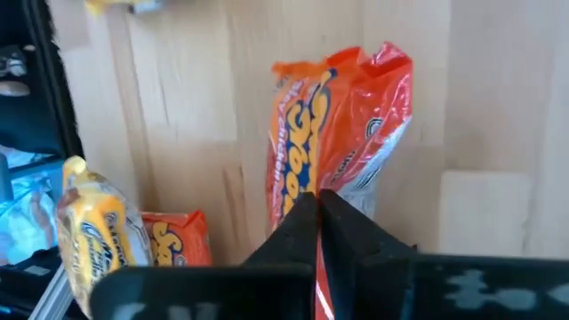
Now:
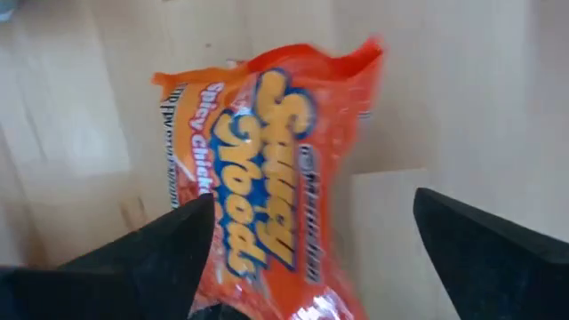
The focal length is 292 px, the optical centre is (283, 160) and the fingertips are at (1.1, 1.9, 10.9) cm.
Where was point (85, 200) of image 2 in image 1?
[196, 161]
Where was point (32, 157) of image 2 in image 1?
[159, 120]
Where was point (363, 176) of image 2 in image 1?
[453, 173]
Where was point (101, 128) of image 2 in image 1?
[217, 102]
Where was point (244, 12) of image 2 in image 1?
[360, 12]
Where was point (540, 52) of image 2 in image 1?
out of view
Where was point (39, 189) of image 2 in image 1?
[161, 147]
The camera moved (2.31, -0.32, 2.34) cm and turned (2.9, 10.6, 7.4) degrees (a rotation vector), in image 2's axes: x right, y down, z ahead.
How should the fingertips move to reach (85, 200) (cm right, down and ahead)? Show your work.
Match in image 1: (196, 161)
Lens distortion: small
With the camera's turn undone = (196, 161) rotated by (-2.9, -10.6, -7.4) degrees = (135, 192)
Parallax in x = 135 - 85 = 50 px
Pixels from centre = 135 - 283 = -148 px
Depth = (focal length * move right - pixels from centre * move ahead) / parallax = (292 * 2.31 - (-148) * 2.34) / 50 = (674.52 - (-346.32)) / 50 = 1020.84 / 50 = 20.4 cm
Right of the camera: about -14.0 cm
Down from the camera: about 2.9 cm
Offset = (right, down, depth) - fingertips = (-14.0, 2.9, 20.4) - (1.1, 1.9, 10.9) = (-15.1, 1.0, 9.5) cm
Between the fingers? no
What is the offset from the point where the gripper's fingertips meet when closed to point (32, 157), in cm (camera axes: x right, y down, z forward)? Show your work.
Match in image 1: (159, 120)
Lens distortion: small
With the camera's turn undone = (159, 120) rotated by (-2.9, -10.6, -7.4) degrees = (86, 153)
Parallax in x = 86 - 32 = 54 px
Pixels from centre = 86 - 283 = -197 px
Depth = (focal length * move right - pixels from centre * move ahead) / parallax = (292 * 2.31 - (-197) * 2.34) / 54 = (674.52 - (-460.98)) / 54 = 1135.5 / 54 = 21.0 cm
Right of the camera: about -18.3 cm
Down from the camera: about -0.2 cm
Offset = (right, down, depth) - fingertips = (-18.3, -0.2, 21.0) - (1.1, 1.9, 10.9) = (-19.4, -2.1, 10.1) cm
Between the fingers? no
